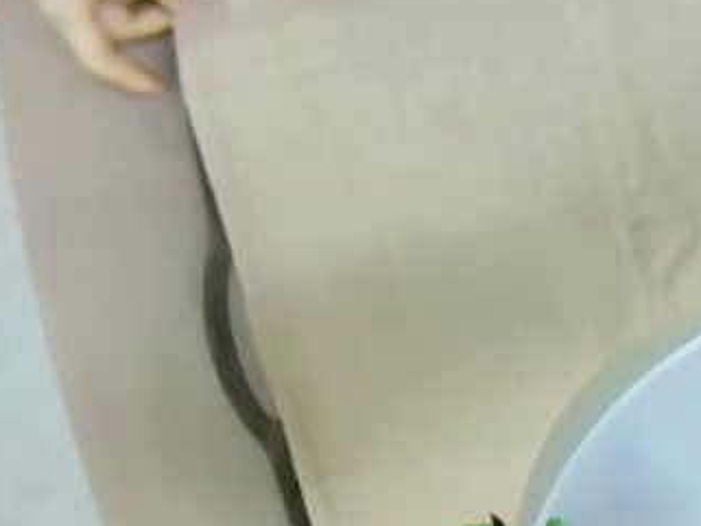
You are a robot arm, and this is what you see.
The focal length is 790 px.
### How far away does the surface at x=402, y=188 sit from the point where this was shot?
Around 402mm.

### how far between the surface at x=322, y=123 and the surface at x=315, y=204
Around 41mm.

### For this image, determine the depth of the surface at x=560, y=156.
Around 401mm.

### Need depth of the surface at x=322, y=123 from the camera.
Around 401mm.

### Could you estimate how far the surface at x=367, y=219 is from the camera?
Around 404mm.

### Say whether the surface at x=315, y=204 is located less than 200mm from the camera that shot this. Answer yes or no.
No.

